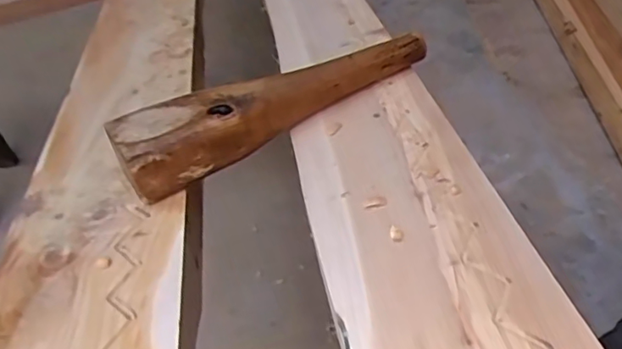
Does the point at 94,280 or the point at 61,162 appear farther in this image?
the point at 61,162

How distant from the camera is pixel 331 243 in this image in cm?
36.5

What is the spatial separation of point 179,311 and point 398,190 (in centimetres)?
16.8

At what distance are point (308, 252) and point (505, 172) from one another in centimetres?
50.9

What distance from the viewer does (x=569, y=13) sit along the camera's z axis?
1711 millimetres

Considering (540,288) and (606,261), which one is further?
(606,261)

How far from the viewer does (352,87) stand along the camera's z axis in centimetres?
47.6

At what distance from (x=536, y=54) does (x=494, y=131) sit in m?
0.498

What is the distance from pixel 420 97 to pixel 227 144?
6.70 inches

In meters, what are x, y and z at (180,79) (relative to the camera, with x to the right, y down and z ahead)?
(-0.127, -0.093, 0.546)

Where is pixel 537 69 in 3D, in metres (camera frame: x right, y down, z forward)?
(0.657, -0.303, 1.625)

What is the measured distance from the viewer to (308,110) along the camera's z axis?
459 millimetres

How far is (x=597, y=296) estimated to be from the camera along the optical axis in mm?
996

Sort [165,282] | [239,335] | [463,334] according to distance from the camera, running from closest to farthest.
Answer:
[463,334] → [165,282] → [239,335]

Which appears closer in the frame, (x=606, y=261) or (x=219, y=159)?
(x=219, y=159)

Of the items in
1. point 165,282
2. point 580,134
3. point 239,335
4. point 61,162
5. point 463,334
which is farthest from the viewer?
point 580,134

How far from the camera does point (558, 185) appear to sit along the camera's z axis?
4.040ft

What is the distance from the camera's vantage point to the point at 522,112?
1457 millimetres

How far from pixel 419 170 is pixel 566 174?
0.984 metres

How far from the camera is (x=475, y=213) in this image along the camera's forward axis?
37.1cm

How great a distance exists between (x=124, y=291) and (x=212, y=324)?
0.702 metres

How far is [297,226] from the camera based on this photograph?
3.771ft

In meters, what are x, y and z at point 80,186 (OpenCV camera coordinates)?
(-0.180, 0.010, 0.436)
